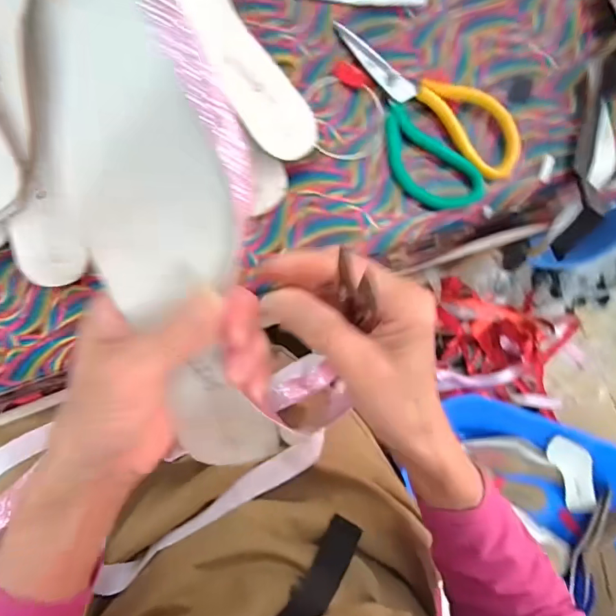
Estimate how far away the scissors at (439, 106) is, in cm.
36.6
